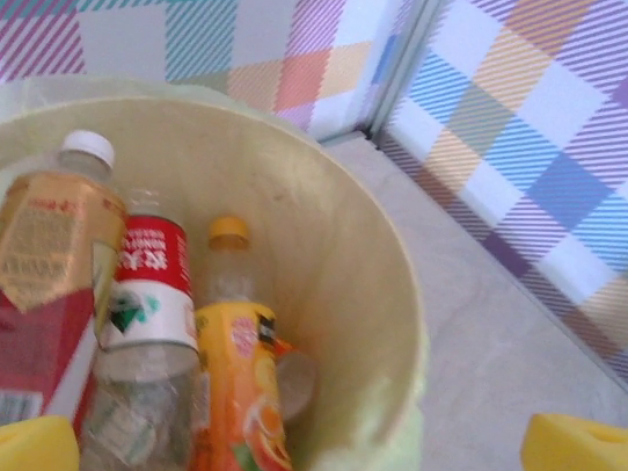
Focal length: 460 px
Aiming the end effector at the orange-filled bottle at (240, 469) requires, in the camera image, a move down.
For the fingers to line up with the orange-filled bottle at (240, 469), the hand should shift 3 cm left.
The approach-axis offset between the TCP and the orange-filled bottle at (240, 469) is 11 cm.
